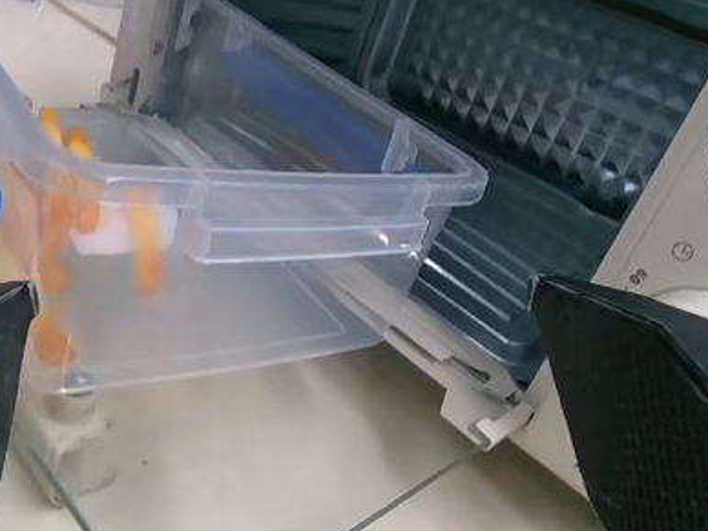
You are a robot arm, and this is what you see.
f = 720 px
Operator: What distance separates the rack located at (557, 84) from pixel (477, 146)?
Robot: 6.3 centimeters.
Operator: How far off is the rack located at (557, 84) from whoever took this picture?
Robot: 44.2 centimeters.
Operator: Which is nearer to the camera, would you say: pixel (280, 502) or pixel (464, 88)?
Robot: Pixel (280, 502).
Operator: I'm checking: pixel (477, 146) further than 30 centimeters from the camera? (yes/no)
Robot: Yes.
Operator: So how far away from us is pixel (634, 93) in this picture?
Robot: 41.4 centimeters.
